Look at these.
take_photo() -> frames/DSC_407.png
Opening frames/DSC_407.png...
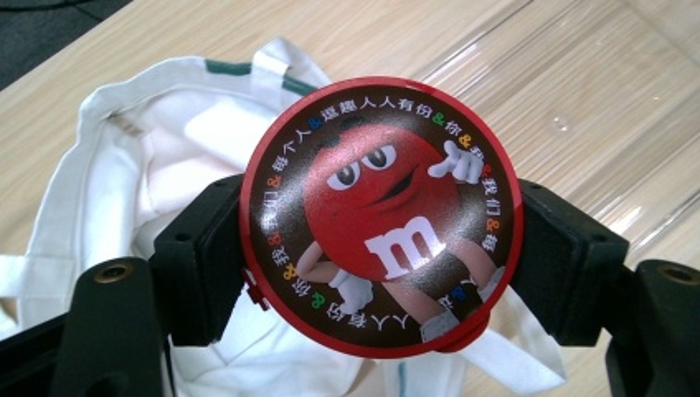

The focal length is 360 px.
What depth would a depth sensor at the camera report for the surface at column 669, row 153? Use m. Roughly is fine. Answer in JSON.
{"answer_m": 0.29}

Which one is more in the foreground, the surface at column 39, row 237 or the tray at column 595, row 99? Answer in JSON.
{"answer": "surface at column 39, row 237"}

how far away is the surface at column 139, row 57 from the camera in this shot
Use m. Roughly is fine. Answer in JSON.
{"answer_m": 0.34}

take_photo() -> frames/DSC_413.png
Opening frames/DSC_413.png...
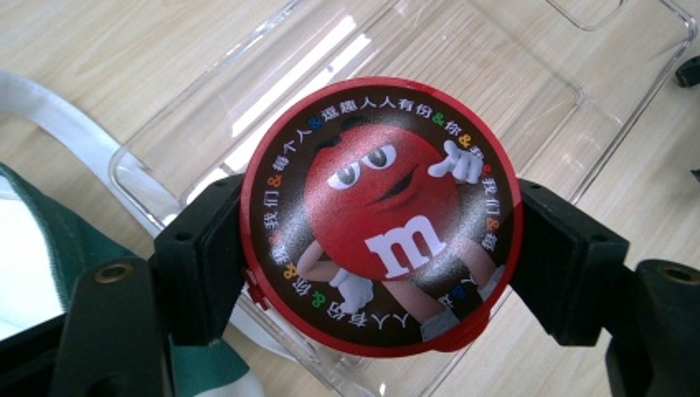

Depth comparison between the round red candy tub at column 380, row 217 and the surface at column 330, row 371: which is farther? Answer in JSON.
{"answer": "surface at column 330, row 371"}

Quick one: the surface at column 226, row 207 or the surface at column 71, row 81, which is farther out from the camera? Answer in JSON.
{"answer": "surface at column 71, row 81"}

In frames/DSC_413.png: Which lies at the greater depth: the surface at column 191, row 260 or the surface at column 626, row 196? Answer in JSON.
{"answer": "surface at column 626, row 196"}

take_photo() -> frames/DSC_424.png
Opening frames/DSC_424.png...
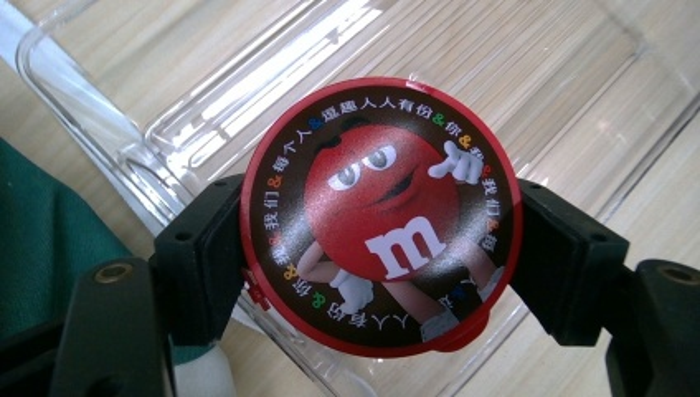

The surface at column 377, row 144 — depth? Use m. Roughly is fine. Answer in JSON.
{"answer_m": 0.07}

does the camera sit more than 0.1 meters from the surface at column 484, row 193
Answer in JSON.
{"answer": false}

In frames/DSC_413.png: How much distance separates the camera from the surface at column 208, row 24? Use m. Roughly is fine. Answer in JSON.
{"answer_m": 0.25}

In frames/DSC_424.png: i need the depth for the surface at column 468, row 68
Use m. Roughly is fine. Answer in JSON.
{"answer_m": 0.20}

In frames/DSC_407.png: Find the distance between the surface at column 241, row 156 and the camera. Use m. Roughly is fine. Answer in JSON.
{"answer_m": 0.27}

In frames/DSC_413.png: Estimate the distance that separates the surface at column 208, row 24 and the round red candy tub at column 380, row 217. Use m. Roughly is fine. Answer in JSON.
{"answer_m": 0.24}

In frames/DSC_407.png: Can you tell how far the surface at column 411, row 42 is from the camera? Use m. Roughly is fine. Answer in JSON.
{"answer_m": 0.32}

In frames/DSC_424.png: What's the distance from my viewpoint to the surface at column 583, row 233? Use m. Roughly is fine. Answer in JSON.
{"answer_m": 0.07}

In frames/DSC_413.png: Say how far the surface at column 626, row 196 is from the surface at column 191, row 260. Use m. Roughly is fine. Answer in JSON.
{"answer_m": 0.30}

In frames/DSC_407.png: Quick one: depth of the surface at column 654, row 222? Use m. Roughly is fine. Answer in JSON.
{"answer_m": 0.28}

